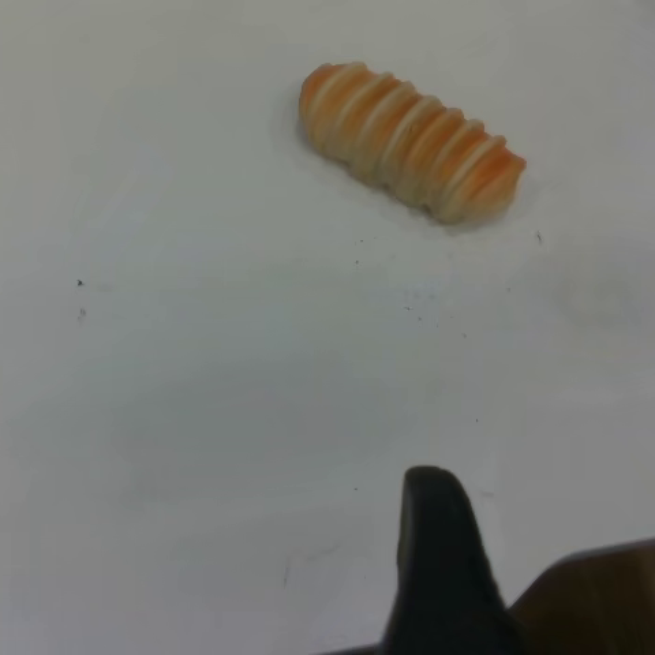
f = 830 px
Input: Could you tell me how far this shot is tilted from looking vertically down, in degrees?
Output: 27 deg
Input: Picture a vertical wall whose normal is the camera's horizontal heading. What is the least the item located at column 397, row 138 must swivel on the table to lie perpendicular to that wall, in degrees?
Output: 55 deg
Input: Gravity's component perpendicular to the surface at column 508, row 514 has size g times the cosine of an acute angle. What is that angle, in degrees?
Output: 0 deg
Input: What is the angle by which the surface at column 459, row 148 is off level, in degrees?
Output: 5 deg
